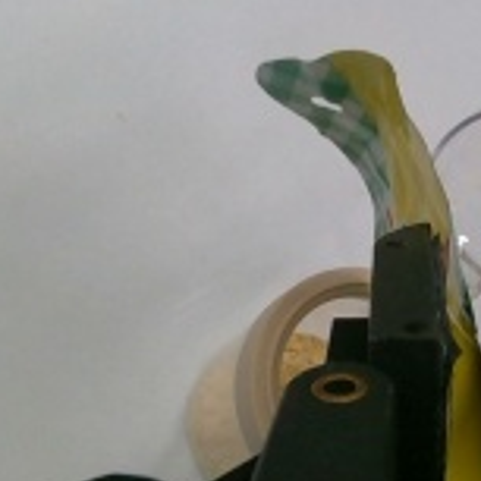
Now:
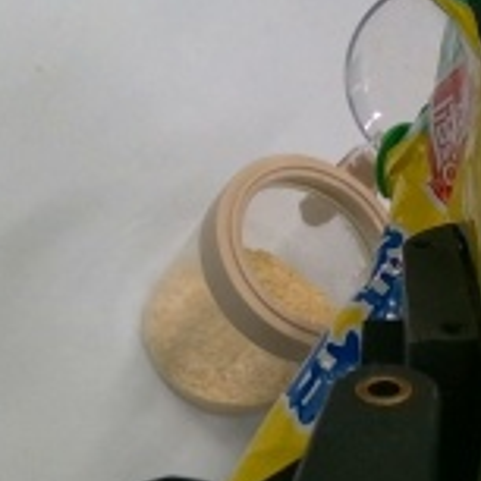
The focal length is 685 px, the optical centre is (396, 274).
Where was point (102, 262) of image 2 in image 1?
[157, 333]
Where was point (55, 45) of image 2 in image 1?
[141, 87]
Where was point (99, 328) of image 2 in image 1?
[143, 407]
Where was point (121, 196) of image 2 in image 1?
[187, 259]
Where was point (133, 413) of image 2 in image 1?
out of view
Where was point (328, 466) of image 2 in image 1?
on the gripper
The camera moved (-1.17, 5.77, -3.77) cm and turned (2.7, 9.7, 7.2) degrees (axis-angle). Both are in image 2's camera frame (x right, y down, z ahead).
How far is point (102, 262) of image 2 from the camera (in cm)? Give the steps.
In image 1: (157, 333)
Lens distortion: small
Without the rotation = (157, 333) rotated by (-2.7, -9.7, -7.2) degrees = (28, 411)
Shift in y = 411 - 262 = 149 px
Pixels from centre = 411 - 274 = 137 px
Depth = (focal length * move down - pixels from centre * move ahead) / shift = (685 * 5.77 - 137 * (-3.77)) / 149 = (3952.45 - (-516.49)) / 149 = 4468.94 / 149 = 30.0 cm
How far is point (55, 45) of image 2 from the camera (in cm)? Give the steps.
In image 1: (141, 87)
Lens distortion: small
Without the rotation = (141, 87) rotated by (-2.7, -9.7, -7.2) degrees = (-19, 150)
Shift in y = 150 - 45 = 105 px
Pixels from centre = 150 - 274 = -124 px
Depth = (focal length * move down - pixels from centre * move ahead) / shift = (685 * 5.77 - (-124) * (-3.77)) / 105 = (3952.45 - 467.48) / 105 = 3484.97 / 105 = 33.2 cm
